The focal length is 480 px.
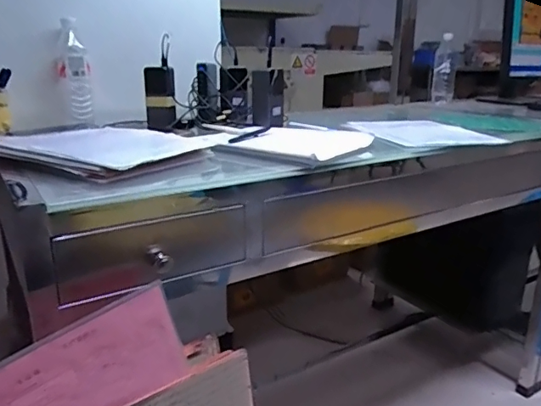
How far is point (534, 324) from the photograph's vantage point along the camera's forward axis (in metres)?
1.291

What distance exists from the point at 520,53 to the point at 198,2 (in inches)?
40.63

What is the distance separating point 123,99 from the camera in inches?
44.81

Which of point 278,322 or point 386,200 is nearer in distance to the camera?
point 386,200

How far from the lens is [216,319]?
1433 mm

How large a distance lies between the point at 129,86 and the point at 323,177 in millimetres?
615

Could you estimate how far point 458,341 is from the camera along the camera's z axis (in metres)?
1.488

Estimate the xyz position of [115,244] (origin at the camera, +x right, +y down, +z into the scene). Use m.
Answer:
(-0.199, 0.053, 0.618)

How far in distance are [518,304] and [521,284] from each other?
0.206 ft

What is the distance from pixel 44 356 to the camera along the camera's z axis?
1.680ft

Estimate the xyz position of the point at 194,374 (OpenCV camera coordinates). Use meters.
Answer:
(-0.100, 0.225, 0.630)

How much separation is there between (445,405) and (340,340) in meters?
0.494

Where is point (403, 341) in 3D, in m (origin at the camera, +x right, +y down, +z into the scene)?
(0.403, 0.417, 1.456)

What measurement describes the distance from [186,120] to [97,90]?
0.738 feet

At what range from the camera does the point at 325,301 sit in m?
1.757

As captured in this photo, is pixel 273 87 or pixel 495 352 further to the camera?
pixel 495 352

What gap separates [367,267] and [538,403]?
73.4 cm

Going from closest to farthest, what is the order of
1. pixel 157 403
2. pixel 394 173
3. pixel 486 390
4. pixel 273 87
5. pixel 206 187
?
pixel 157 403 → pixel 206 187 → pixel 394 173 → pixel 273 87 → pixel 486 390

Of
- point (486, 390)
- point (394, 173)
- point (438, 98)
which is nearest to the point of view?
point (394, 173)

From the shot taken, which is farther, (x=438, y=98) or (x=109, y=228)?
(x=438, y=98)

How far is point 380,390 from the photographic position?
132.1 centimetres

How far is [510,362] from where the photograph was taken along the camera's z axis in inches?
55.85

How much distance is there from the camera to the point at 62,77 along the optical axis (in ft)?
3.448
